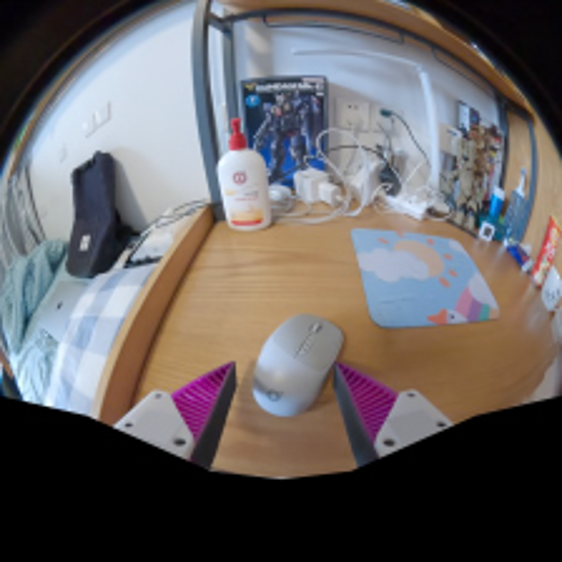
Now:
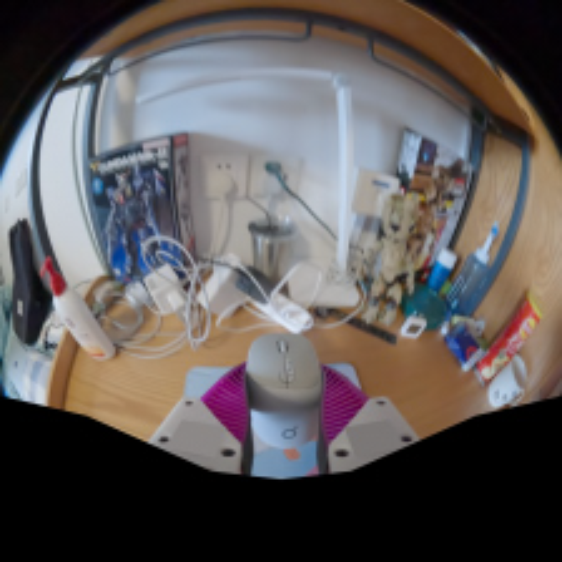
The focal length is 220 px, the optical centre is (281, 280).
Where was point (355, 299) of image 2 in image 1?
[447, 209]
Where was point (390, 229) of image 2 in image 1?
[462, 160]
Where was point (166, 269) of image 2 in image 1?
[312, 170]
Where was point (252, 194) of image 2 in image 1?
[372, 129]
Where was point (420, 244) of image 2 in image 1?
[480, 180]
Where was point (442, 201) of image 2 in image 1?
[489, 151]
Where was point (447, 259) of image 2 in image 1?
[500, 193]
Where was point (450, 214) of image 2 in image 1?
[496, 162]
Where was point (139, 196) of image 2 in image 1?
[296, 112]
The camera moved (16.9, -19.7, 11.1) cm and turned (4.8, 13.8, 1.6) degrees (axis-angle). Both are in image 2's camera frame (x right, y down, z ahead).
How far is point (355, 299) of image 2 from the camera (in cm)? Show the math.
In image 1: (447, 209)
Lens distortion: too large to triangulate
Depth ≈ 42.5 cm
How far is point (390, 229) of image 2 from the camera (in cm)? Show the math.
In image 1: (462, 160)
Lens distortion: too large to triangulate
Depth ≈ 35.3 cm
